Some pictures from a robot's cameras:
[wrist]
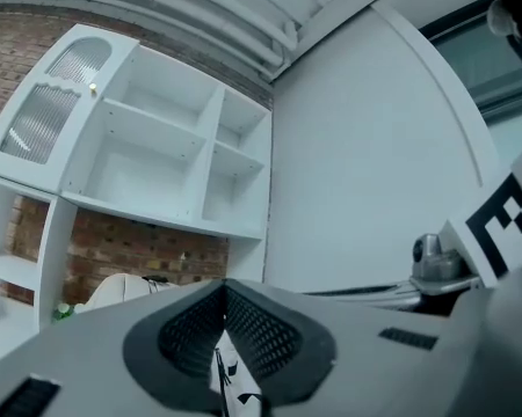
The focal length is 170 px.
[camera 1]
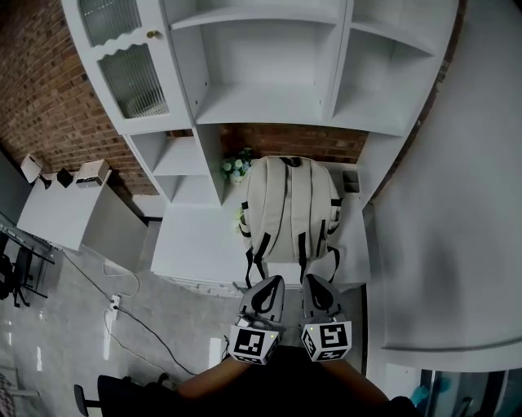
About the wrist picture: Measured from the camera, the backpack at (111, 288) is 29.6 cm away.
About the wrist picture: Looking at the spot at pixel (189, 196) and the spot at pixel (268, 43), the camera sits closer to the spot at pixel (189, 196).
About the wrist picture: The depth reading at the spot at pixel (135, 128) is 49.0 cm.
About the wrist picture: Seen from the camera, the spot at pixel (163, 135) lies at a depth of 55.1 cm.
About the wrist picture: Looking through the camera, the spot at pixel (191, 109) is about 79.5 cm away.
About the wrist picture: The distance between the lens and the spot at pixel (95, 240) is 50.5 cm.
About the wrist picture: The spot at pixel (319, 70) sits 104.7 cm from the camera.
